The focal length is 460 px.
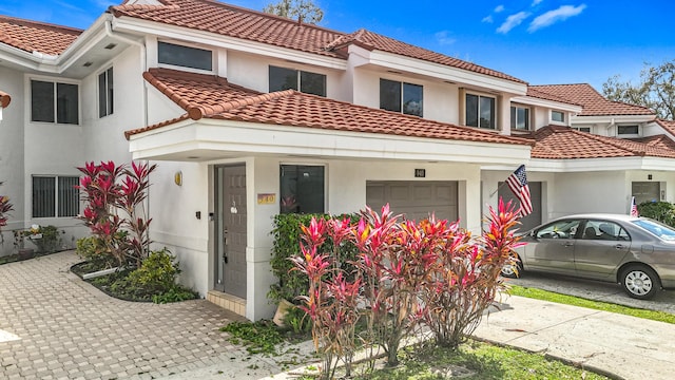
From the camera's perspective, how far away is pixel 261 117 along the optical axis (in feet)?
21.6

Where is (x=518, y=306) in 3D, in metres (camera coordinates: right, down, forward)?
(3.42, 2.20, 8.68)

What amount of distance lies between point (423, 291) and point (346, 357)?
1257 millimetres

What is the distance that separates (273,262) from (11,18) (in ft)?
48.0

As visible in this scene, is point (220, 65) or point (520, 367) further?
point (220, 65)

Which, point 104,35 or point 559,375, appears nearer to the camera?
point 559,375

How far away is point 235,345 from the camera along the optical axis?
21.3ft

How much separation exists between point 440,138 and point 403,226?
363 cm

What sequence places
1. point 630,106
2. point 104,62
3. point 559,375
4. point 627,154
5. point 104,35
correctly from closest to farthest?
point 559,375 → point 104,35 → point 104,62 → point 627,154 → point 630,106

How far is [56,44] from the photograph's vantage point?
47.9 ft

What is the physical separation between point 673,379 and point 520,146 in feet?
19.1

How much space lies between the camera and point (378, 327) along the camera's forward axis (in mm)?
5672

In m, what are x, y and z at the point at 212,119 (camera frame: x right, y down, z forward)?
(-1.64, -0.92, 6.01)

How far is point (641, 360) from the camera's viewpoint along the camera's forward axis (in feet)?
19.2

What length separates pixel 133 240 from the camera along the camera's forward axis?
1030 centimetres

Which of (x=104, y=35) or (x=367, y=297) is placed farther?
(x=104, y=35)

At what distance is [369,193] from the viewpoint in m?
9.74

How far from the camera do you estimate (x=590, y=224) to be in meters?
10.3

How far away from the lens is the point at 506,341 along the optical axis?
6.62 meters

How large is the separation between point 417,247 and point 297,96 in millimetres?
4832

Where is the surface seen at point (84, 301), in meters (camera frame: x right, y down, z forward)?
(-4.76, 2.10, 8.64)

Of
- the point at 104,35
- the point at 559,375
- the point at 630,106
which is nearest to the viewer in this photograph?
the point at 559,375

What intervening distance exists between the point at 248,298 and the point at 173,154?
2.62m
